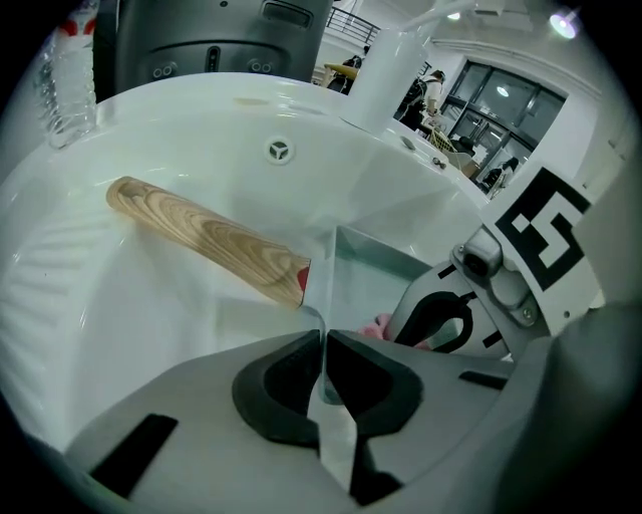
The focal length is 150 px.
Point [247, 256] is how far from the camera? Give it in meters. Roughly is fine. 0.08 meters
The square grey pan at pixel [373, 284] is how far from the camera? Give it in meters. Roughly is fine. 0.17 meters
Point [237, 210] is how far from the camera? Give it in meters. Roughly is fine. 0.15 meters
